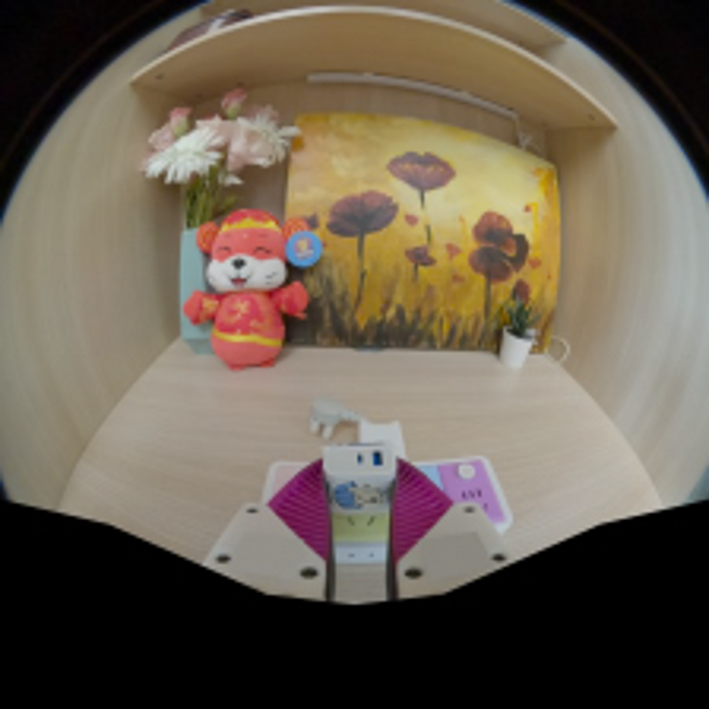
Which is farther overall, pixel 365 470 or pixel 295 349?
pixel 295 349

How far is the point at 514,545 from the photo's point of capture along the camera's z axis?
16.2 cm

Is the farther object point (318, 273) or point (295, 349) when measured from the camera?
point (295, 349)

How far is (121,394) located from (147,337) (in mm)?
114

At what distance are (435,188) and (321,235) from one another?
0.20 meters

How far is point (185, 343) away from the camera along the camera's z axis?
0.45m

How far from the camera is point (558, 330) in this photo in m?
0.43

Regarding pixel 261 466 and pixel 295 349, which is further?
pixel 295 349

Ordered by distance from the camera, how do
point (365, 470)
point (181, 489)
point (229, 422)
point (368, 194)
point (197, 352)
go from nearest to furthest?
1. point (365, 470)
2. point (181, 489)
3. point (229, 422)
4. point (368, 194)
5. point (197, 352)

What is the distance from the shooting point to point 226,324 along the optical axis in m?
0.35

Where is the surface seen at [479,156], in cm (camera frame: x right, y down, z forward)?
(21.0, -33.3, 34.1)

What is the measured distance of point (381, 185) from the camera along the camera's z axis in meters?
0.36

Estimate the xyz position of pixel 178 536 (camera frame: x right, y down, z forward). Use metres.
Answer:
(-0.151, 0.157, 0.157)

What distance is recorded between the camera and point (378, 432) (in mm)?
242

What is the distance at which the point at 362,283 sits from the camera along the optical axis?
41.2cm

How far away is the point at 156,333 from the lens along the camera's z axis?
1.299 feet

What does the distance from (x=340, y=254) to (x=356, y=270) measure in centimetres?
3.4

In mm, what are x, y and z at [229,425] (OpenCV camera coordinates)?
(-143, 82, 286)

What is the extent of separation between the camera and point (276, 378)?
0.37 meters

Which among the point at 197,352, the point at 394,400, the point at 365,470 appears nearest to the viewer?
the point at 365,470

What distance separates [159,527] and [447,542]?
241 mm

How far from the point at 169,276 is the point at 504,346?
0.61 meters

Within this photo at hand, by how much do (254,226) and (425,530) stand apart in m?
0.38
